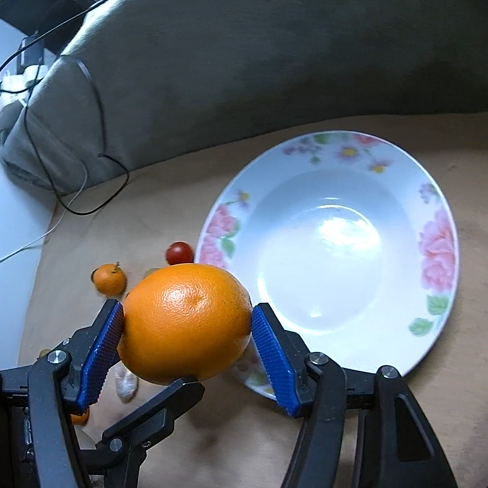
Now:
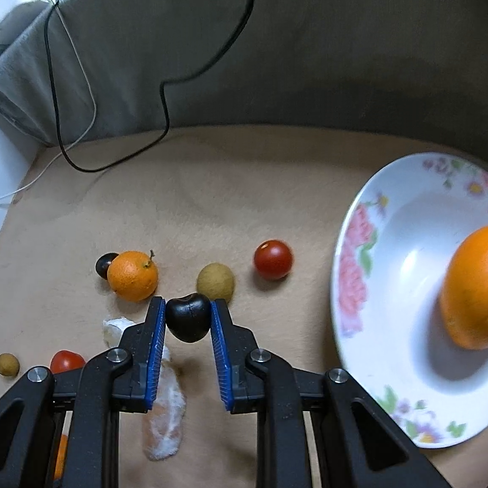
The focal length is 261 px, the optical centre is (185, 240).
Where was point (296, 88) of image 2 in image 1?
[191, 123]
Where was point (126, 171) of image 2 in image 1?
[110, 209]
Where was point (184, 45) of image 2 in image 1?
[111, 119]
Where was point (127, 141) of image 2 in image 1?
[111, 184]
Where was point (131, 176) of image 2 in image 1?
[113, 212]
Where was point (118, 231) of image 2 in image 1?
[107, 252]
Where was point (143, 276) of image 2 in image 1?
[111, 278]
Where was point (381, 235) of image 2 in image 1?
[244, 224]
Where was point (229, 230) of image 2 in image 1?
[162, 240]
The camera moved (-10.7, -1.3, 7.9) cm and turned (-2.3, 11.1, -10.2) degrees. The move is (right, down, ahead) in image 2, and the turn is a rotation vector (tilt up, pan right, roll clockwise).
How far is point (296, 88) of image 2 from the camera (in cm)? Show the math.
Match in image 1: (191, 123)
Lens distortion: too large to triangulate
Estimated depth ≈ 16.7 cm
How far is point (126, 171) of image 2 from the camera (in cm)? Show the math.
Match in image 1: (110, 209)
Lens distortion: small
Corrected for the turn = (110, 209) rotated by (2.3, -11.1, 10.2) degrees = (59, 177)
Parallax in x = 59 − 126 = -67 px
Pixels from centre = 59 − 185 = -126 px
Depth = (focal length × move right − pixels from centre × move ahead) ÷ parallax = (261 × (-10.7) − (-126) × 7.9) ÷ (-67) = (-2792.7 − (-995.4)) ÷ (-67) = -1797.3 ÷ (-67) = 26.8 cm
